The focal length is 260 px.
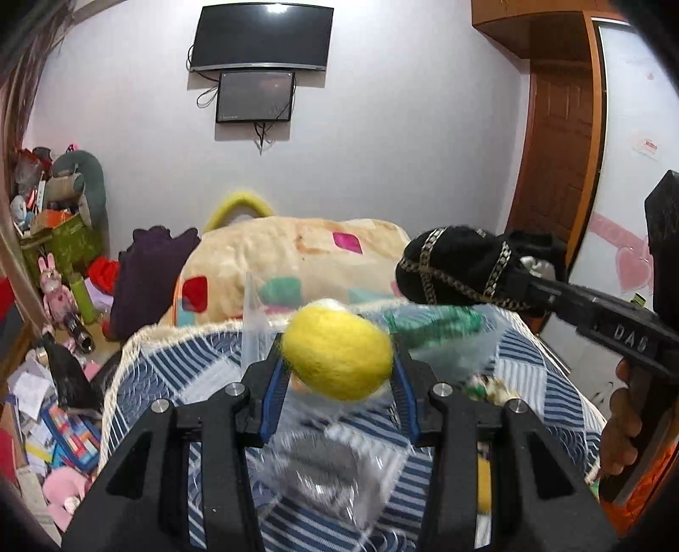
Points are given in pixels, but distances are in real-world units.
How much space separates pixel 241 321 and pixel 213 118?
129.0 cm

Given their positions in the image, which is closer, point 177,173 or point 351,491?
point 351,491

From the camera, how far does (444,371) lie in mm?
223

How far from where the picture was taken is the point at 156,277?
54.7 centimetres

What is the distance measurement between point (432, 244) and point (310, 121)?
1.40m

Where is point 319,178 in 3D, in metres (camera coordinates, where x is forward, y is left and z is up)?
(1.450, 0.121, 0.558)

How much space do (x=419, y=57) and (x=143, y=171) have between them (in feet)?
5.95

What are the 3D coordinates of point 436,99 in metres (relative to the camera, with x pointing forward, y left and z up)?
(1.358, -0.634, 1.154)

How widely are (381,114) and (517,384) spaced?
5.093 ft

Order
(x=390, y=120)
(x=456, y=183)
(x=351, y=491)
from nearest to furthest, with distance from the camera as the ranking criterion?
(x=351, y=491)
(x=390, y=120)
(x=456, y=183)

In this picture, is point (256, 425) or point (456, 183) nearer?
point (256, 425)

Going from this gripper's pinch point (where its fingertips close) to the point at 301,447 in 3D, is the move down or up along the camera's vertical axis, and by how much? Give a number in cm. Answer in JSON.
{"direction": "down", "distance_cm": 9.2}

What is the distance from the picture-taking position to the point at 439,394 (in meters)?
0.07

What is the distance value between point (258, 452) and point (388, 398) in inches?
5.02

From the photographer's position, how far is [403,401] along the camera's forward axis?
81mm

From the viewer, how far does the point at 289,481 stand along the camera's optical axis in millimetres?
137

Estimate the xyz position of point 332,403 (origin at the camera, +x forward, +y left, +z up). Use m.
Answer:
(0.201, 0.006, -0.108)

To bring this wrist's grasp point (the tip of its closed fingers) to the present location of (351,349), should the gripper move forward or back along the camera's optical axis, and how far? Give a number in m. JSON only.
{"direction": "back", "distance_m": 0.038}

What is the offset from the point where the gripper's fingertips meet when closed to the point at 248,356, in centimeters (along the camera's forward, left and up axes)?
(4.7, 6.7, -2.5)

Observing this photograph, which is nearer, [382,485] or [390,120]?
[382,485]

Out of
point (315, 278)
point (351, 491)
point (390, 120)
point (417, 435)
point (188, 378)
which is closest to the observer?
point (417, 435)

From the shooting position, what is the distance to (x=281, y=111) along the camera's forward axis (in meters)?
1.12

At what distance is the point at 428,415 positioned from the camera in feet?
0.23

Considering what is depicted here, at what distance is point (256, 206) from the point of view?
139.4 centimetres

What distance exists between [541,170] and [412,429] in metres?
2.33

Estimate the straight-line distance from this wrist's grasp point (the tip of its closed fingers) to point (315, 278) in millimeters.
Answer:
485

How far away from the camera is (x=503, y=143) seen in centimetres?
165.9
